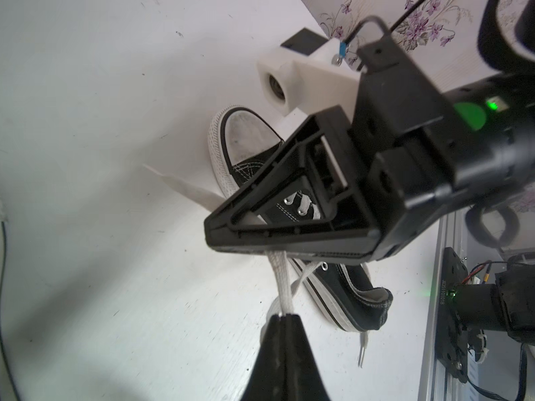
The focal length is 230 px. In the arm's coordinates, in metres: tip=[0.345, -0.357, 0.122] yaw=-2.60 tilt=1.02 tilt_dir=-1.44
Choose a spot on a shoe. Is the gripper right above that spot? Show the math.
Shoe: at (348, 288)
Spot straight below the gripper: (212, 316)
Error right in the image: about 0.124 m
Error up in the image: about 0.021 m
Image right, in the arm's axes = (cos(yaw), sin(yaw)) = (cos(-2.60), sin(-2.60)) = (-0.857, -0.516)
Image up, in the arm's axes = (-sin(yaw), cos(yaw)) = (0.516, -0.857)
Move = error right * image right + error up * image up = 0.124 * (-0.857, -0.516) + 0.021 * (0.516, -0.857) = (-0.095, -0.082) m
Goal = tip + move = (0.345, -0.357) + (-0.095, -0.082) = (0.250, -0.439) m
Distance to move = sqrt((-0.095)^2 + (-0.082)^2) = 0.125 m
Lined up (within 0.02 m)? 0.125 >= 0.02, so no
